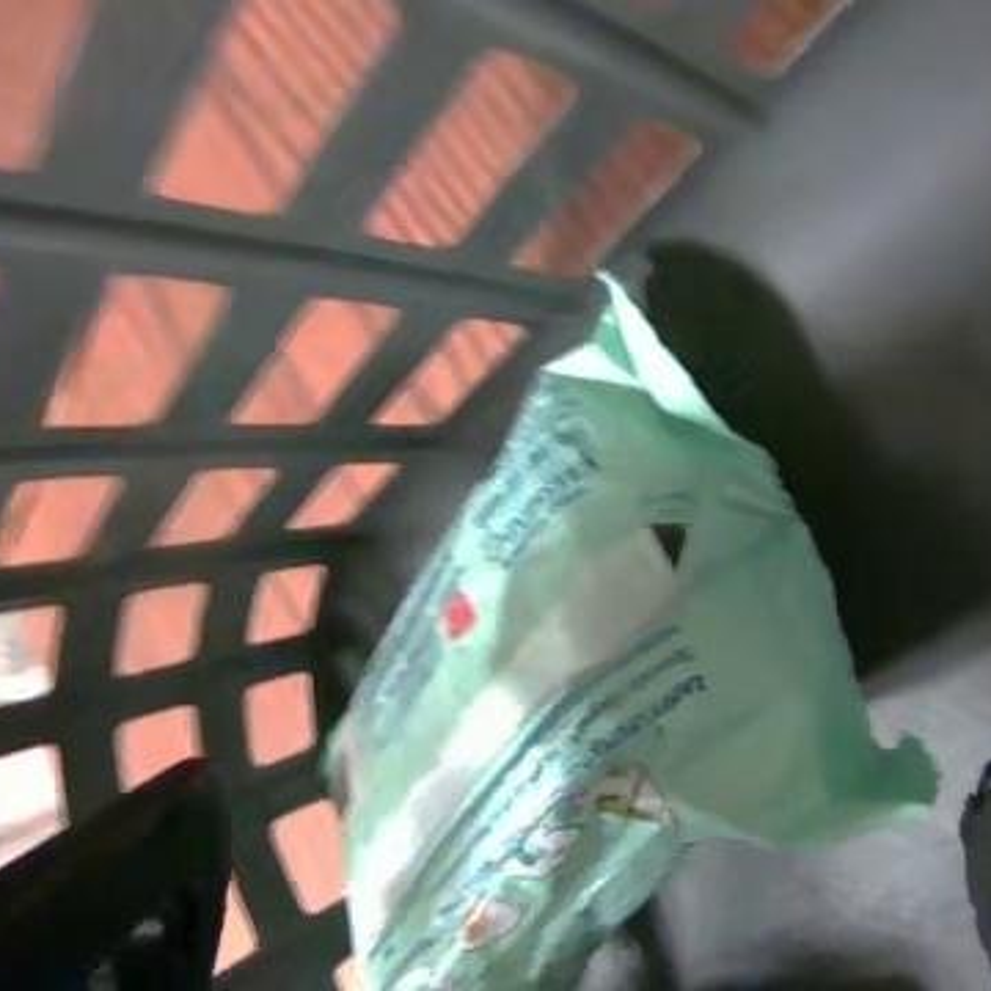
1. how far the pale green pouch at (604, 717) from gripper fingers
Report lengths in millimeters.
10 mm.
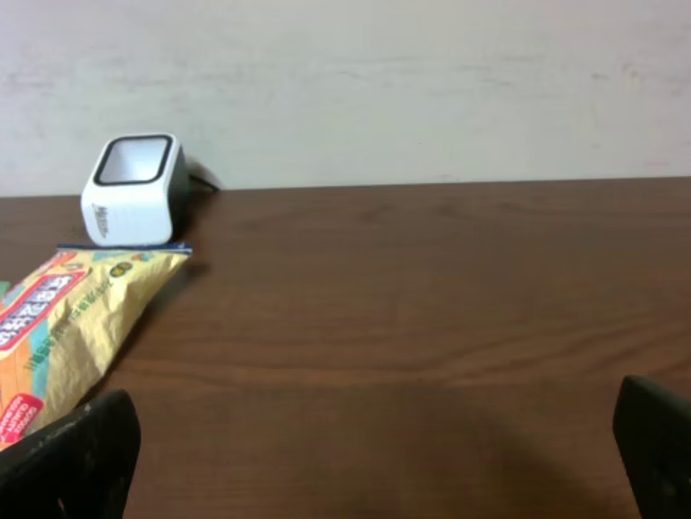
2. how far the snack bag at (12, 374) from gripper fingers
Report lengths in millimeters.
285 mm.
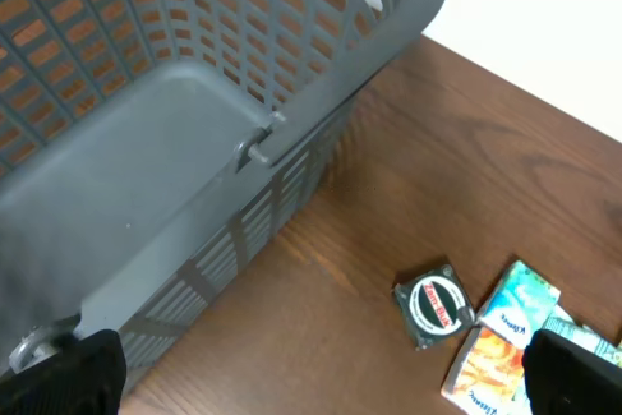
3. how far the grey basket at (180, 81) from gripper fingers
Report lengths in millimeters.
442 mm.
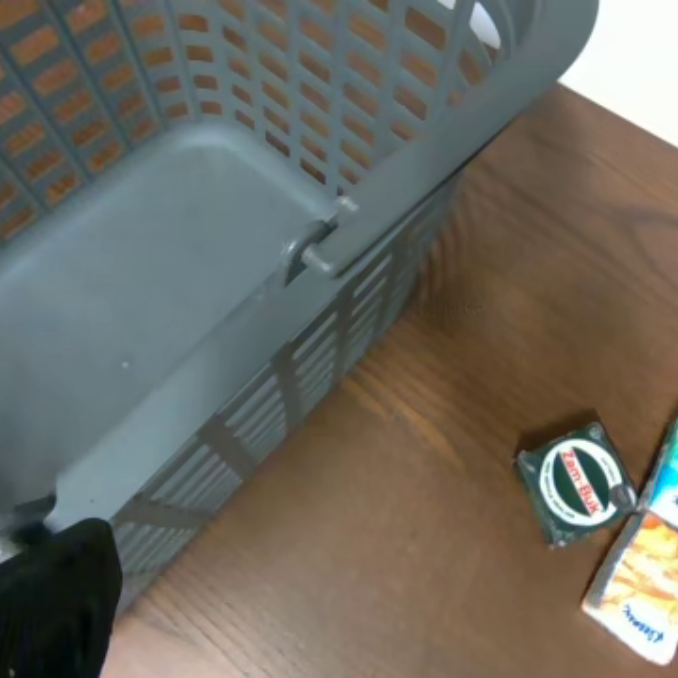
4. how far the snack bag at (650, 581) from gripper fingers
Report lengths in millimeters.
337 mm.
